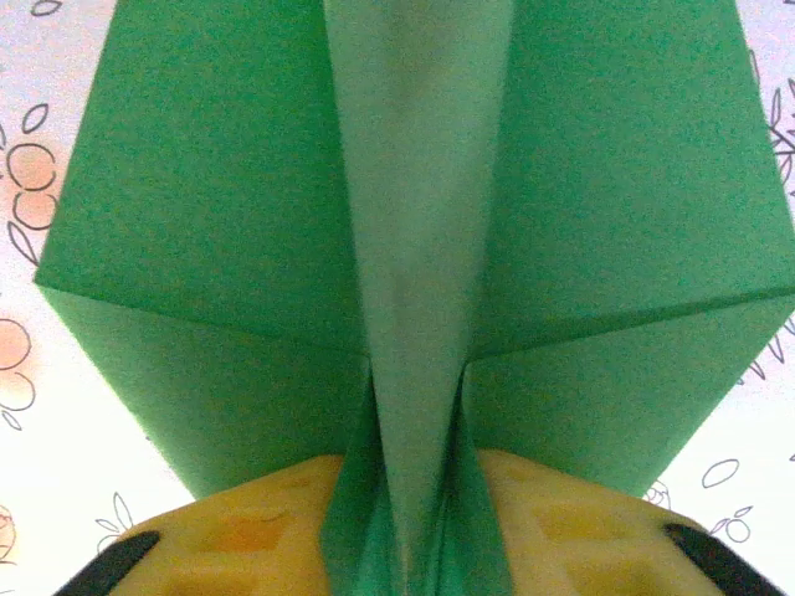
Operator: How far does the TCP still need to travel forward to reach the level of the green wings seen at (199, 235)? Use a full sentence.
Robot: Projected onto the approach axis, the distance from the fingertips to the green wings seen at (199, 235) comes to 0.01 m.
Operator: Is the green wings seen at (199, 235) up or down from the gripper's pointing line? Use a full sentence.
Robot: For pointing at the green wings seen at (199, 235), the required vertical shift in the gripper's frame is up.
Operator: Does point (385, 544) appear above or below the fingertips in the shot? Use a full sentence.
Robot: In the shot, point (385, 544) is below the fingertips.
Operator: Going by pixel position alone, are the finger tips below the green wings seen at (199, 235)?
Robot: Yes.
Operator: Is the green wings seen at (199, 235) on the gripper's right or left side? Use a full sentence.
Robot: In the photo, the green wings seen at (199, 235) is found to the left of the gripper.
